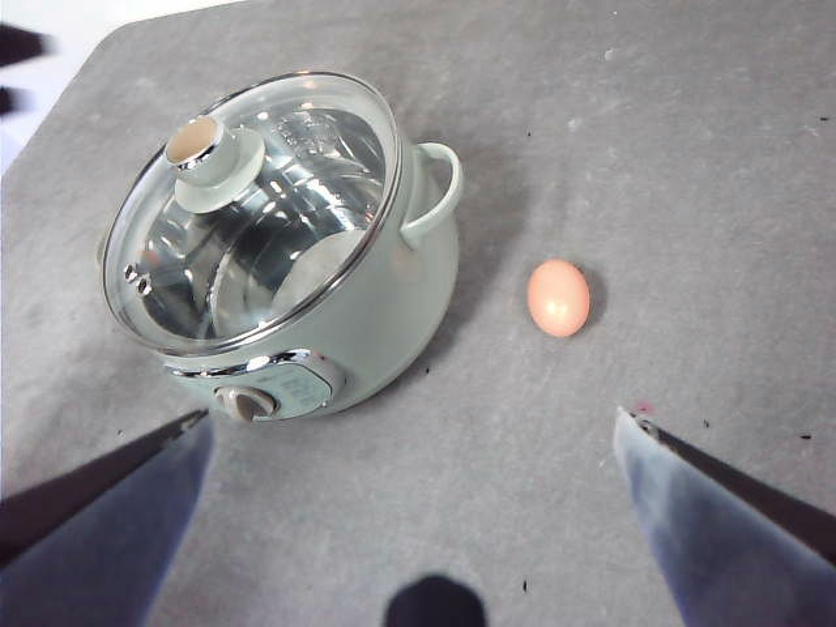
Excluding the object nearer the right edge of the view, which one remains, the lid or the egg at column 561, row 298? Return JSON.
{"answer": "the lid"}
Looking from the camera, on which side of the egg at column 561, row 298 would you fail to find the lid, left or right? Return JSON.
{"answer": "right"}
